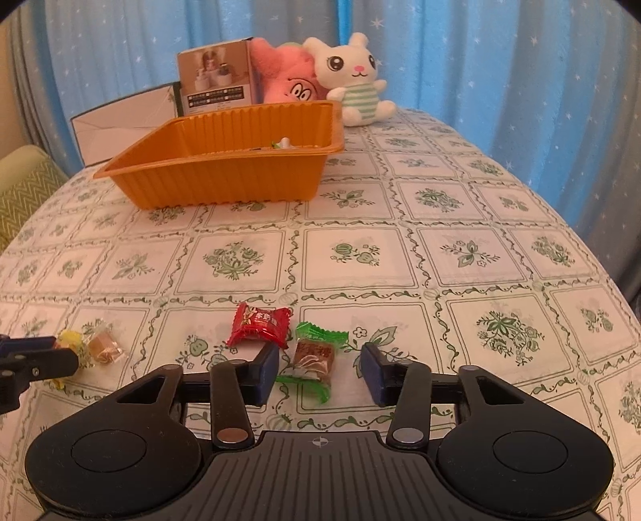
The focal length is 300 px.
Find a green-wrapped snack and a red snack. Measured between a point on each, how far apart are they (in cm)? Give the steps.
Green-wrapped snack: pixel (317, 346), depth ≈ 15.9 cm
Red snack: pixel (252, 322), depth ≈ 17.5 cm
Offset in the image plane ≈ 4.0 cm
Depth offset = 17.5 - 15.9 = 1.6 cm
Distance = sqrt(offset in the image plane^2 + depth offset^2) = sqrt(4.0^2 + 1.6^2) = 4.3 cm
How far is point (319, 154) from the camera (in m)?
0.232
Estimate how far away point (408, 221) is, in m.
0.272
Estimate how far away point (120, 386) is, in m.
0.156
